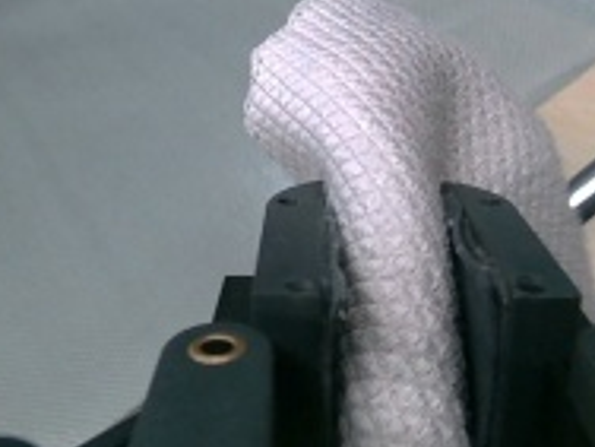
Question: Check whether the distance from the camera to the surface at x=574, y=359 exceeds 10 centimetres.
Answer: No.

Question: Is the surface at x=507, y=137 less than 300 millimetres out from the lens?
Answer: Yes.

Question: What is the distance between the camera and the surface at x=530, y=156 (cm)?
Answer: Around 13.7 centimetres.

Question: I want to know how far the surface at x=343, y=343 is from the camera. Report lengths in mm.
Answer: 91 millimetres.

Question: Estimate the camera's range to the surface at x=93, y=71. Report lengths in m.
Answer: It's 0.271 metres away.

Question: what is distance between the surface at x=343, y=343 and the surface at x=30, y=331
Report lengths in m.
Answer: The distance is about 0.123 metres.

